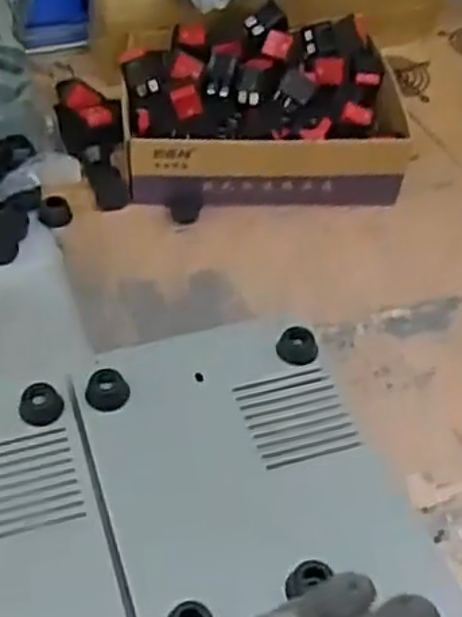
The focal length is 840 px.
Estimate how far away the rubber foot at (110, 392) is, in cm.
48.1
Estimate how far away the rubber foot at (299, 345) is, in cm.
51.0
